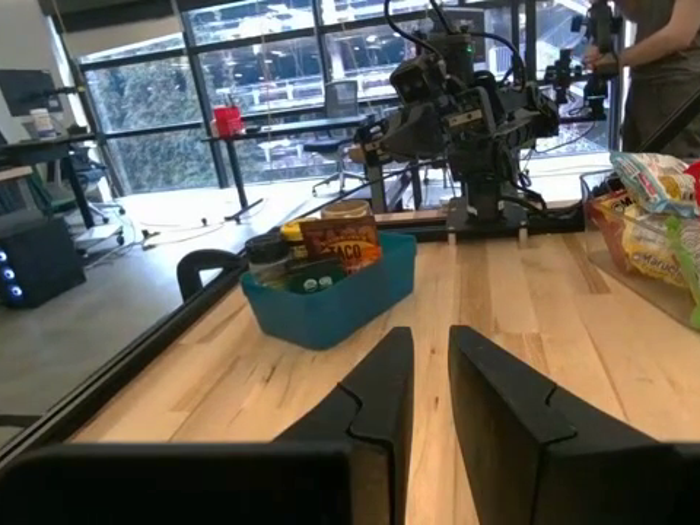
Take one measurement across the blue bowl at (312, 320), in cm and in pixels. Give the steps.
Actual size ≈ 18.9 cm
Edges: (257, 319), (413, 273)
Size in the image = sqrt((413 - 257)^2 + (319 - 273)^2) = 163 px
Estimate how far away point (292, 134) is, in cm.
456.8
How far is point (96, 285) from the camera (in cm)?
340.1
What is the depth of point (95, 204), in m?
4.921
